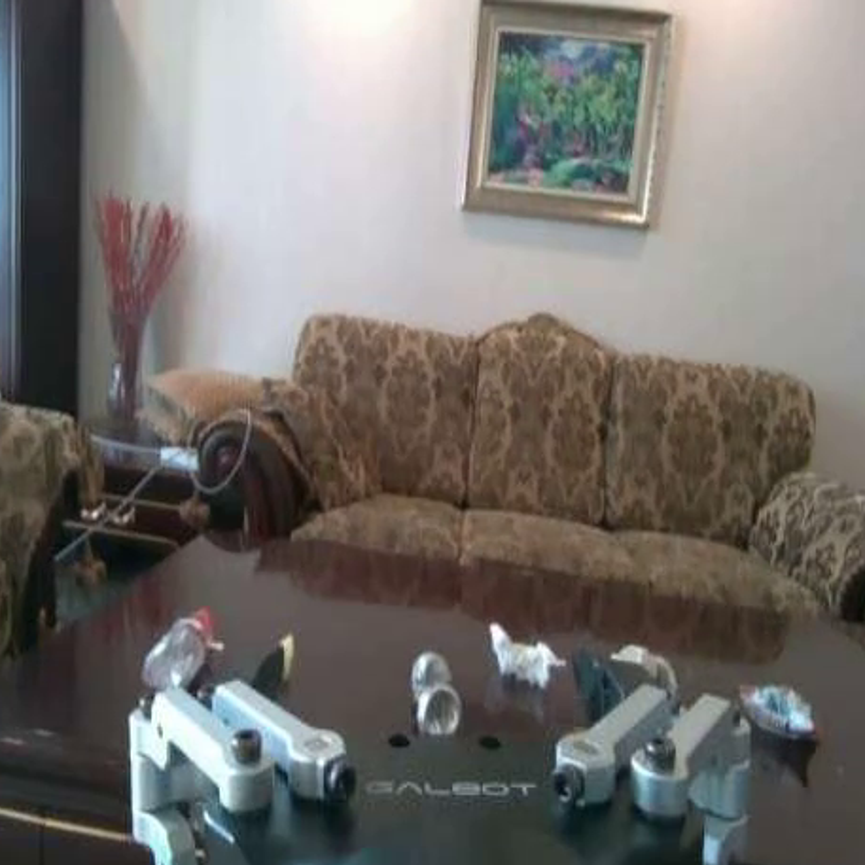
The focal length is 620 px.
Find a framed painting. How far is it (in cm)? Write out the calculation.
Location: (570, 76)
Edges: (474, 103), (658, 120)
Apparent span = √((658 − 474)² + (120 − 103)²) = 185 px
Physical span ≈ 77.6 cm
Depth = focal length × physical span / apparent span = 620 × 77.6 / 185 = 260.1 cm
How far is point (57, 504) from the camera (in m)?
1.502
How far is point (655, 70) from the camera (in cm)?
256.3
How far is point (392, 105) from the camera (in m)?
2.725
